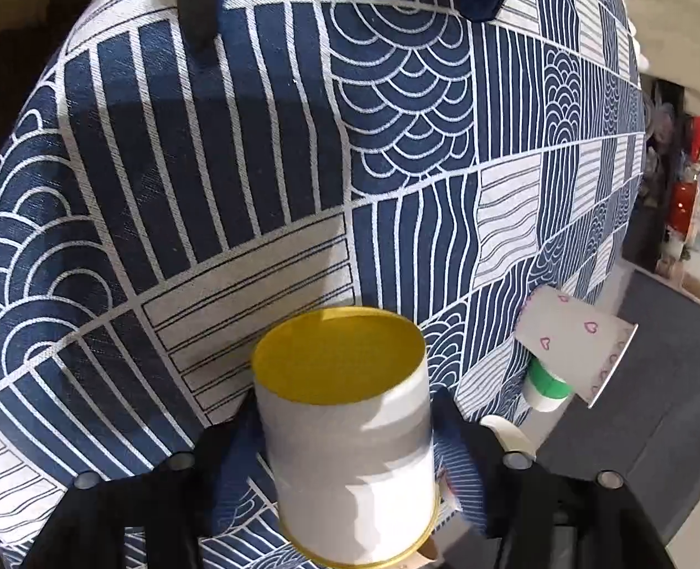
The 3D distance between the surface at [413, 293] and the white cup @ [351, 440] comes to 0.095 meters.
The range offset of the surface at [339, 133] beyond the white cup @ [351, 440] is 0.024 meters.
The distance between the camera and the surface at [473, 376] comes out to 0.255 meters.
